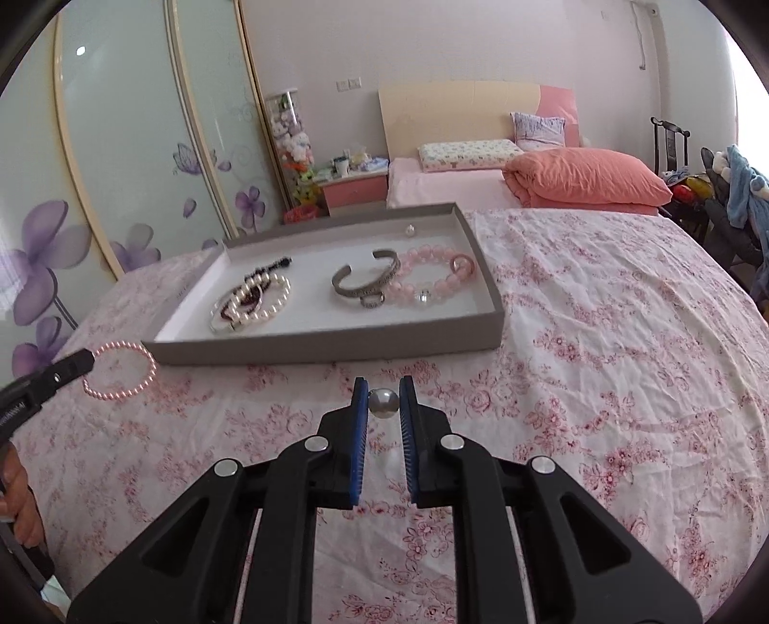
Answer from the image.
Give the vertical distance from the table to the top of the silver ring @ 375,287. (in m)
Roughly 0.020m
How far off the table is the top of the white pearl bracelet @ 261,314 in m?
Roughly 0.018m
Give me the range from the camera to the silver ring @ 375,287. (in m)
Roughly 0.253m
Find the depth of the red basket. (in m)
Roughly 1.951m
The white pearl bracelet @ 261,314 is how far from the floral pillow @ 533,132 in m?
Roughly 2.124m
